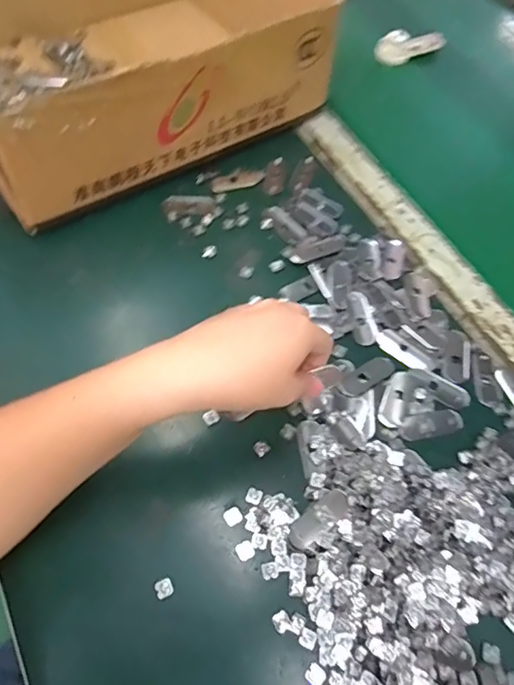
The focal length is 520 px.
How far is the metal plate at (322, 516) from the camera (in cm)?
35.8
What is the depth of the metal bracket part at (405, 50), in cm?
66.7
